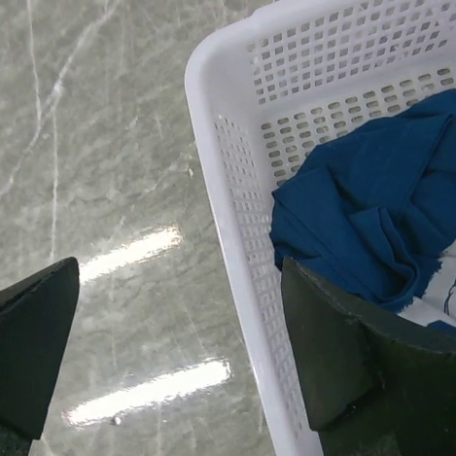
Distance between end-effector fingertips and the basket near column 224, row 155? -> about 156 millimeters
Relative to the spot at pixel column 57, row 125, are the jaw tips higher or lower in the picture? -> lower
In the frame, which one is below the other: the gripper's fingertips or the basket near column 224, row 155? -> the gripper's fingertips
